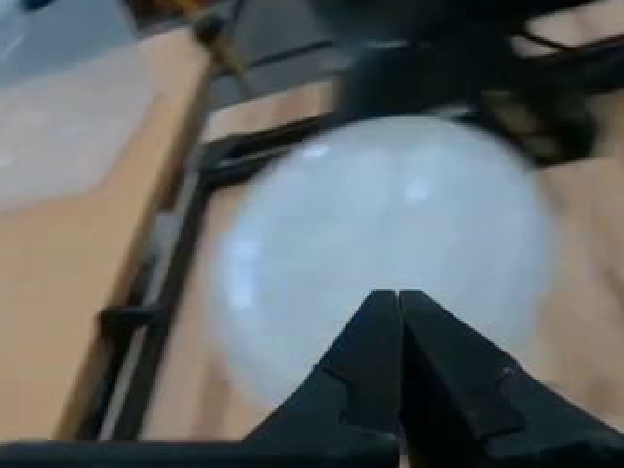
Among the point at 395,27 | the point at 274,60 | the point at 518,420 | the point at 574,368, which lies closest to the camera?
the point at 518,420

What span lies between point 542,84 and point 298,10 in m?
2.39

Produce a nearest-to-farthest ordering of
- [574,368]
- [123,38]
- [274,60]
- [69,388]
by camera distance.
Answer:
[574,368]
[69,388]
[123,38]
[274,60]

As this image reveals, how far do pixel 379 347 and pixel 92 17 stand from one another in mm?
845

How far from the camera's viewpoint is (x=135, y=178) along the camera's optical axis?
0.82m

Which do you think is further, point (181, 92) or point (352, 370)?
point (181, 92)

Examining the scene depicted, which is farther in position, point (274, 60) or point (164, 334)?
point (274, 60)

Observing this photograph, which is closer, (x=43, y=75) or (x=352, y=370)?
(x=352, y=370)

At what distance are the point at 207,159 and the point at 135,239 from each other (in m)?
0.13

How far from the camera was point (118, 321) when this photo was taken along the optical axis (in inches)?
24.23

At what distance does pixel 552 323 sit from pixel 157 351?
0.37m

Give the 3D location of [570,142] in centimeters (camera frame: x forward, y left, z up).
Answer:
(26.3, -11.7, 4.1)

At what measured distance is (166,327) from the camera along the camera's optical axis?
2.023 feet

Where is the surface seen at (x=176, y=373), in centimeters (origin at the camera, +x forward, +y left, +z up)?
(57.9, 12.6, -13.1)

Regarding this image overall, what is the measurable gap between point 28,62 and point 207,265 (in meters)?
0.33

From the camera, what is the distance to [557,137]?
0.27 metres

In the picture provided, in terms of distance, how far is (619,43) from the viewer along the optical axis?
602 mm

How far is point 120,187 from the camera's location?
823mm

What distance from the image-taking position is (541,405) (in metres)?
0.06

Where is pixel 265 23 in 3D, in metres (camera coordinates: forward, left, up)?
(2.517, 0.192, 0.882)

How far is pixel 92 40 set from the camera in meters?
0.82

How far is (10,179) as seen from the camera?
0.85 metres

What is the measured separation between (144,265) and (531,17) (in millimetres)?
577
